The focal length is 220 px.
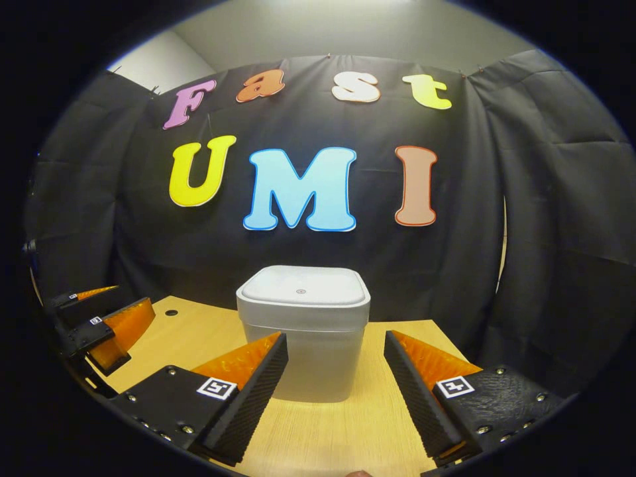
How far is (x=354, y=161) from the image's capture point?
0.60m

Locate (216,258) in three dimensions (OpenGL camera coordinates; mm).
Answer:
(-359, -78, -686)

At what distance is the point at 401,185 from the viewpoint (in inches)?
23.60

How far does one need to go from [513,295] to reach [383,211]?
1.849 feet

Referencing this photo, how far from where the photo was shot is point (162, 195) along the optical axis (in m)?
0.68

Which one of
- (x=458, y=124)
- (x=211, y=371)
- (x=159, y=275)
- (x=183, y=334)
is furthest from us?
(x=159, y=275)

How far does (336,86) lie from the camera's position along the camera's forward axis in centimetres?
60.5

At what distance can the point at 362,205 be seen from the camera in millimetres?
611

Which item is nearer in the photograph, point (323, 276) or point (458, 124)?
point (323, 276)

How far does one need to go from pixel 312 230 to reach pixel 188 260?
19.90 inches

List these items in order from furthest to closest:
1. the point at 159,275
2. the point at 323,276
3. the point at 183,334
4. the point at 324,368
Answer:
the point at 159,275
the point at 183,334
the point at 323,276
the point at 324,368

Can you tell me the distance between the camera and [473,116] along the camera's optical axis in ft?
1.74

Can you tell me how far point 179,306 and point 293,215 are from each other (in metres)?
0.64

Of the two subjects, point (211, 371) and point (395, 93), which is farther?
point (395, 93)

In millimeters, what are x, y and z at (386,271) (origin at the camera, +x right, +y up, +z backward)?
(223, -122, -656)

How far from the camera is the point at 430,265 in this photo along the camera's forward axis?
0.65 meters

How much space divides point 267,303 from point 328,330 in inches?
3.70

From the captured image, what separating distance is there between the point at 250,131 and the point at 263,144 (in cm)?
9.3

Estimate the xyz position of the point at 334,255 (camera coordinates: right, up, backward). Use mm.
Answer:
(51, -59, -643)

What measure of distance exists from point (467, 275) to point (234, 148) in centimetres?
98.2

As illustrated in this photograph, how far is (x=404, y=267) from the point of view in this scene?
2.143 ft

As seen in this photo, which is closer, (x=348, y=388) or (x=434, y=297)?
(x=348, y=388)

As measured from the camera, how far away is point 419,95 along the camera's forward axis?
564mm
